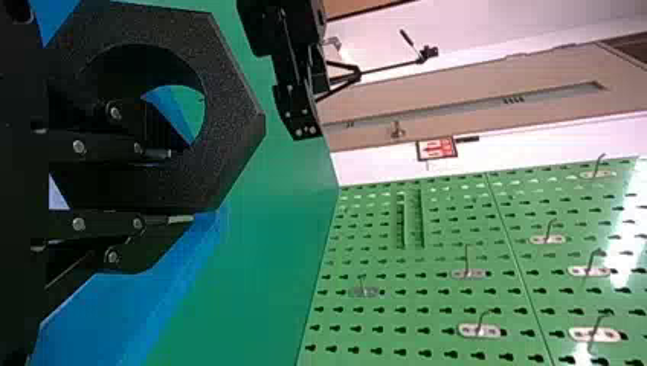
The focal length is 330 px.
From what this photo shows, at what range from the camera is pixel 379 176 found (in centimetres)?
165.0

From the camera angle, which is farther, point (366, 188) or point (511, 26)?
point (511, 26)

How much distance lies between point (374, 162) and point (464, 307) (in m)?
1.123

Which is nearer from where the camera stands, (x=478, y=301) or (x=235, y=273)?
(x=235, y=273)

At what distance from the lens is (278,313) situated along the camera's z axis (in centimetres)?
66.6

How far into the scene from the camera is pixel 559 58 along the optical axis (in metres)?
2.507

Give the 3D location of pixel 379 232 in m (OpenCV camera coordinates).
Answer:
(0.162, 0.140, 0.989)

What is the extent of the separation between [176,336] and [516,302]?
2.206 ft

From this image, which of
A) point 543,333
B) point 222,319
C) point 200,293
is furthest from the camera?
point 543,333

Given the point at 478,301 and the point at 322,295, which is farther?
the point at 322,295

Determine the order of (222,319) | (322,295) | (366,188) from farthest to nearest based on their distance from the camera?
(366,188) → (322,295) → (222,319)

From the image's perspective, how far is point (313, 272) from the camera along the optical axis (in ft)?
2.894

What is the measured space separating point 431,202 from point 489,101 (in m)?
1.560

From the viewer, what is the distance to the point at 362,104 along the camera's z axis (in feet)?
8.849

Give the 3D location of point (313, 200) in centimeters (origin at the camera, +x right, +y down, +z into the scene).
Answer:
(-3.3, 4.2, 96.3)

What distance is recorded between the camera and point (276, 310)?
2.159 ft

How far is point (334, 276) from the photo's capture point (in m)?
0.891

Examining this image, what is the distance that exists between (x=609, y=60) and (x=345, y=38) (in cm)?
233.4

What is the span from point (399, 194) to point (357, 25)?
9.719 ft

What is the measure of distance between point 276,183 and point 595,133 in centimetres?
156.7

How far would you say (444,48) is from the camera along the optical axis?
3449 millimetres

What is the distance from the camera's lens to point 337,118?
8.461 ft

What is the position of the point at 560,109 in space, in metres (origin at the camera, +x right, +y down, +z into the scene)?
(1.369, -0.448, 1.893)
